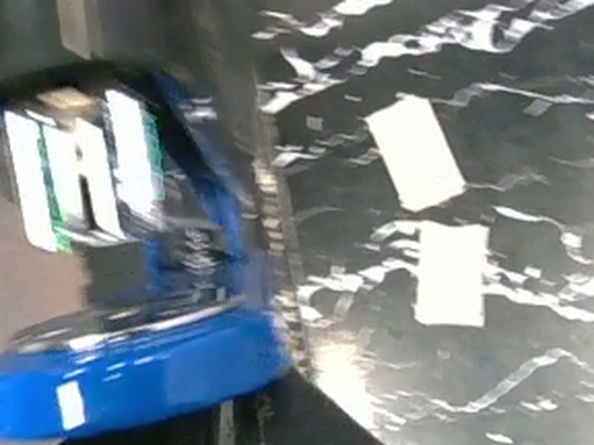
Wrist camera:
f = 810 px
[request] Depth estimate for point [91, 207], please.
Options: 64 millimetres | 42 millimetres | 97 millimetres
[reply] 97 millimetres
[request] Can you tell me which is farther away, point [67, 163] or point [520, 192]?
Options: point [520, 192] | point [67, 163]
[reply] point [520, 192]
[request] Point [273, 398] is how far from the camera?
Options: 161 millimetres | 102 millimetres
[reply] 102 millimetres
